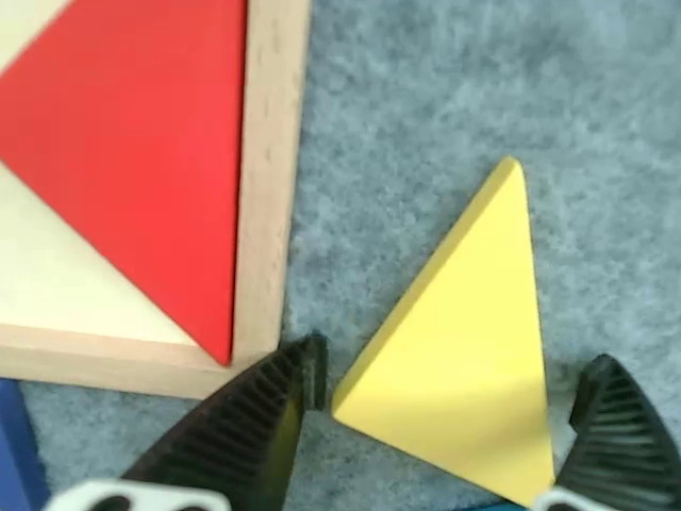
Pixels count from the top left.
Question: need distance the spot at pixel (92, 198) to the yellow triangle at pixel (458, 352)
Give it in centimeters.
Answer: Estimated: 8.1 cm.

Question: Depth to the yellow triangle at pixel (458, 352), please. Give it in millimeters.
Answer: Looks like 106 mm.

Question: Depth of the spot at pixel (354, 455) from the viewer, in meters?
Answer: Depth: 0.129 m.

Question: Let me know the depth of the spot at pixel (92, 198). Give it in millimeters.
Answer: I'd estimate 91 mm.

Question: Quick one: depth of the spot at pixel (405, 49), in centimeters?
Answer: Somewhere near 8.8 cm.

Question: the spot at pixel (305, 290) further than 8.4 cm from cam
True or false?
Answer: True

